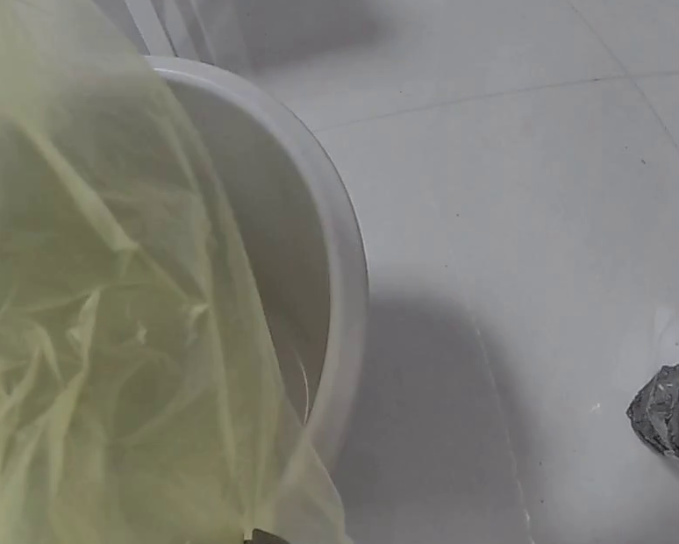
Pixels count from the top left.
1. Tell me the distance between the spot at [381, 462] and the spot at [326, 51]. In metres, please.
About 0.430 metres, straight-line.
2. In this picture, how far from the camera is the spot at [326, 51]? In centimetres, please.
It's 50.0 centimetres away.
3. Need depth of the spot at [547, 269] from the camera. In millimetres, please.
About 387 millimetres.
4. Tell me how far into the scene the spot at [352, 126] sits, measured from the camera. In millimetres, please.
Close to 453 millimetres.
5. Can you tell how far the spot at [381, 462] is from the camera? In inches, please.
Close to 13.0 inches.
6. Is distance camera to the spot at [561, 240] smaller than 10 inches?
no
